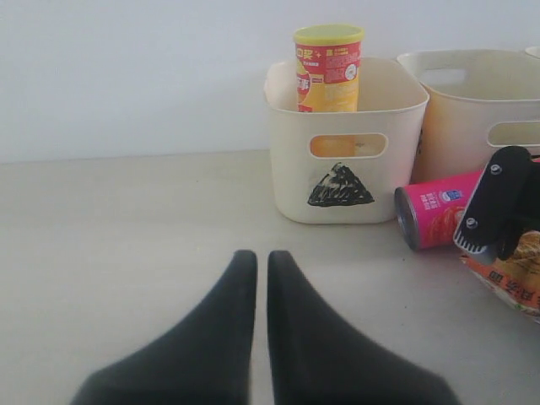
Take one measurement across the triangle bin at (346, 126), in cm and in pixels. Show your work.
Actual span ≈ 15.7 cm
Edges: (270, 144), (417, 138)
Span in pixels = sqrt((417 - 270)^2 + (144 - 138)^2) = 147 px
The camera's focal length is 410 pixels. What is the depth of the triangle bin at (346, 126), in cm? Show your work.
Depth = focal length * actual span / span in pixels = 410 * 15.7 / 147 = 43.8 cm
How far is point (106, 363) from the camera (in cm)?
33.6
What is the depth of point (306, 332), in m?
0.071
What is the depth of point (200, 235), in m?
0.484
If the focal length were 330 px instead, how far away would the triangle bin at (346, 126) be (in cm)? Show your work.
Depth = focal length * actual span / span in pixels = 330 * 15.7 / 147 = 35.2 cm
